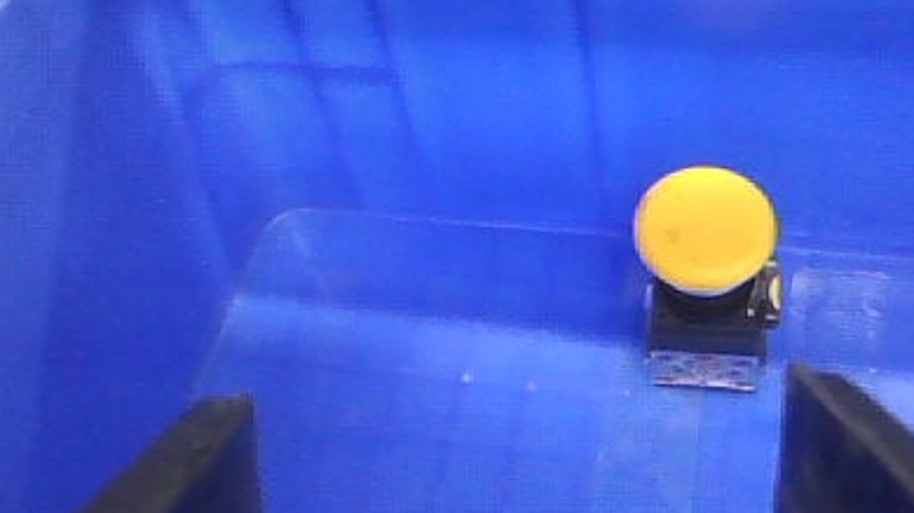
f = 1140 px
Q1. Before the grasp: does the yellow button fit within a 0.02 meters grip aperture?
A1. Nope.

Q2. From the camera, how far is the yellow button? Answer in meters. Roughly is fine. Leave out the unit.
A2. 0.30

